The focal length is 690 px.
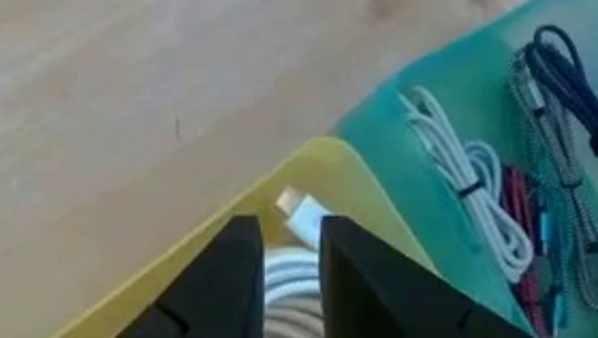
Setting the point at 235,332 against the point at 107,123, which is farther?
the point at 107,123

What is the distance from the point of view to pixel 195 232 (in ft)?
1.073

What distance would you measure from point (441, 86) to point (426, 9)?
0.054 m

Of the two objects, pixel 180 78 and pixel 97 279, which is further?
pixel 180 78

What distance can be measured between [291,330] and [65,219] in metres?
0.112

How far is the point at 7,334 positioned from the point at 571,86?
34.6 centimetres

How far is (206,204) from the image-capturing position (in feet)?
1.096

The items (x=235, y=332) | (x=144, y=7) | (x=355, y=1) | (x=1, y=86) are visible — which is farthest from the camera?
(x=355, y=1)

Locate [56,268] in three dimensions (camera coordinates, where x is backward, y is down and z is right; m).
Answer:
(-0.292, 0.043, -0.105)

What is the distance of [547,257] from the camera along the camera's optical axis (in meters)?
0.417

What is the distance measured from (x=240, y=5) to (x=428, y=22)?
5.19 inches

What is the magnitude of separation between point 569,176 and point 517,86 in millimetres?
62

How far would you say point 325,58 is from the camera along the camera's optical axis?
393 mm

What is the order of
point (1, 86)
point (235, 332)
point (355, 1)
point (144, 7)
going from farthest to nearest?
point (355, 1)
point (144, 7)
point (1, 86)
point (235, 332)

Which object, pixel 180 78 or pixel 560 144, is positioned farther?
pixel 560 144

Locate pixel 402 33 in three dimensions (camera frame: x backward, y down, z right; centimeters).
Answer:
(-42.7, -8.3, 6.2)

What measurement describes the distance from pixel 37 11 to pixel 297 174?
0.474 feet

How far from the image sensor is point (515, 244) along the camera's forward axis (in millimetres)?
395

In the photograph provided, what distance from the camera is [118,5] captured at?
33.4 centimetres

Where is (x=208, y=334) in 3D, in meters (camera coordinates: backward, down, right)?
(-0.069, 0.016, -0.009)

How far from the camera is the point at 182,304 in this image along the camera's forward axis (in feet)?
0.246

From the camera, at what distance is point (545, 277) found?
0.413 metres

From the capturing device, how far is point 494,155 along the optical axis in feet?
1.361
